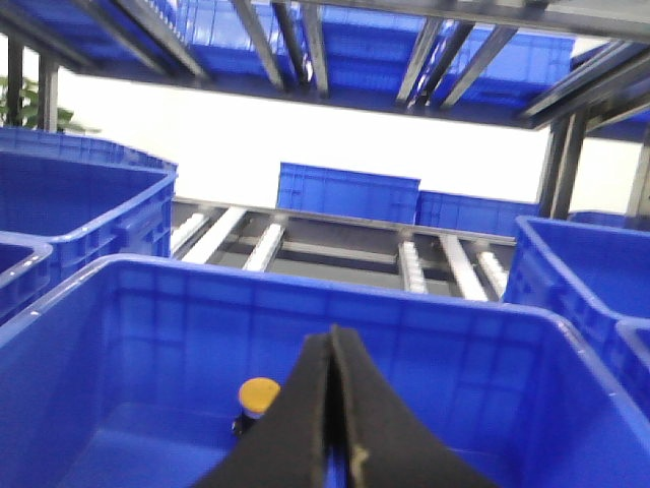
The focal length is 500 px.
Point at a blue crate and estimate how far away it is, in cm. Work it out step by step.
Location: (310, 188)
Edge pixels: (279, 184), (415, 202)
Apparent span = √((415 − 279)² + (202 − 184)²) = 137 px
Physical span ≈ 33.4 cm
Distance from the camera = focal length × physical span / apparent span = 500 × 33.4 / 137 = 121.9 cm
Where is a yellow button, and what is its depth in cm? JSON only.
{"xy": [258, 391], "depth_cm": 41.9}
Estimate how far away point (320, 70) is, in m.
1.282
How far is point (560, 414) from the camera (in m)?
0.394
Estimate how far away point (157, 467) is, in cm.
42.9
